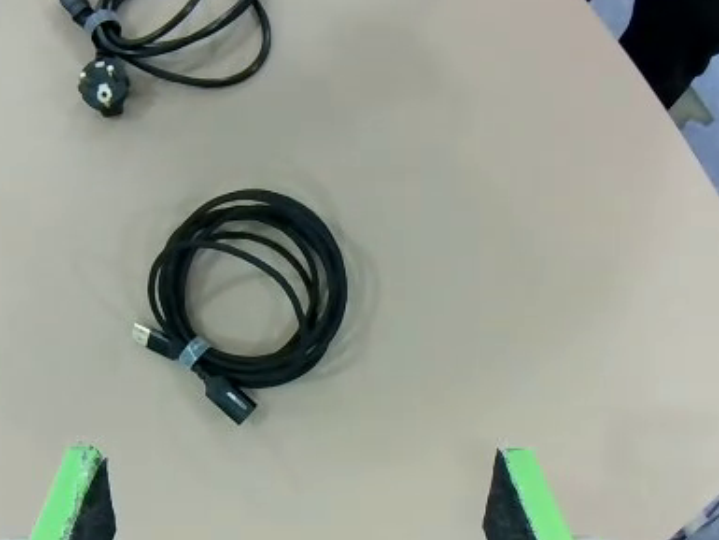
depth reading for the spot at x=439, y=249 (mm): 465
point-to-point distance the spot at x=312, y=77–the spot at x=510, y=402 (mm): 266
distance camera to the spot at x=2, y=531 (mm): 395
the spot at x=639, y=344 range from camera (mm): 467
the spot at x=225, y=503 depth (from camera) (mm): 417
